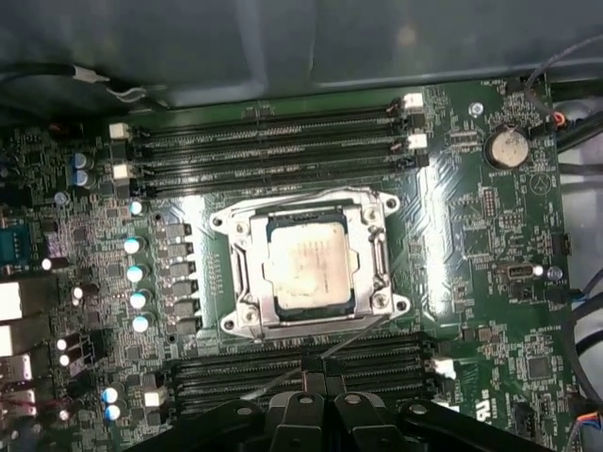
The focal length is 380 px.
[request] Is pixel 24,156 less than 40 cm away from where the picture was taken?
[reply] Yes.
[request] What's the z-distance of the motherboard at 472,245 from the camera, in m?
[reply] 0.207 m.
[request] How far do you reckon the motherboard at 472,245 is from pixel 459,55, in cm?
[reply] 9.9 cm.
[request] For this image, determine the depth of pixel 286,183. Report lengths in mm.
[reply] 202 mm.
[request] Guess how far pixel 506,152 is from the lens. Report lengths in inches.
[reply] 7.9 in.
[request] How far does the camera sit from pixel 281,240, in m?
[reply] 0.197 m.
